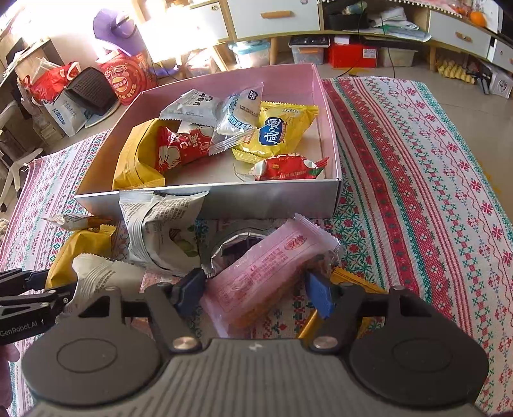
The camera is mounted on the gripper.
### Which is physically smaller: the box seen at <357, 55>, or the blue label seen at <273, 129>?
blue label

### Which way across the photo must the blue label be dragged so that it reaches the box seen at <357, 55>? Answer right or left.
right

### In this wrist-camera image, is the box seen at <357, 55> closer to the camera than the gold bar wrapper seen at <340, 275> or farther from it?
farther

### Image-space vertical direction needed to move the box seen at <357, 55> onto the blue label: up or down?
down

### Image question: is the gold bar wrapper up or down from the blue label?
down

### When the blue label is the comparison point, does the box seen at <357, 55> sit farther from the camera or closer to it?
farther

